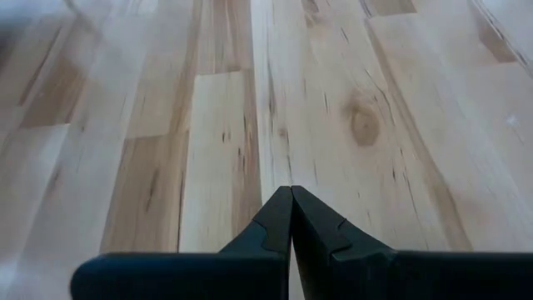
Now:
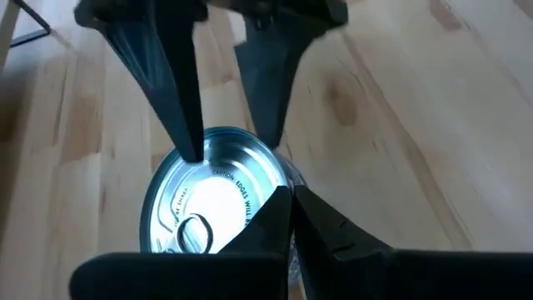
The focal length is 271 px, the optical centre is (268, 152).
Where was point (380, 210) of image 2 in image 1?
hidden
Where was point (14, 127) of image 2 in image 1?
out of view
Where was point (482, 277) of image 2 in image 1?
on the gripper
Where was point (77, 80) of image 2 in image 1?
[69, 40]
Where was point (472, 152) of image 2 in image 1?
[518, 207]
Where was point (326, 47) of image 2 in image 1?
[353, 54]
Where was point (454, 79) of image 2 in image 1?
[501, 116]
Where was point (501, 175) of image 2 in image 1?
out of view
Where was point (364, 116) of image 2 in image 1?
[386, 138]
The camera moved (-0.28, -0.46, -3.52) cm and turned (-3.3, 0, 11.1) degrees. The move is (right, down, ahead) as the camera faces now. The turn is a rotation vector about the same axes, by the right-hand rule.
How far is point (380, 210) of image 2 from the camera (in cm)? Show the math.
Same point in image 1: hidden, so can't triangulate
Depth by eye ≈ 16.4 cm
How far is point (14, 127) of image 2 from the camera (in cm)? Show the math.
Same point in image 1: out of view, so can't triangulate
Depth by eye ≈ 25.1 cm
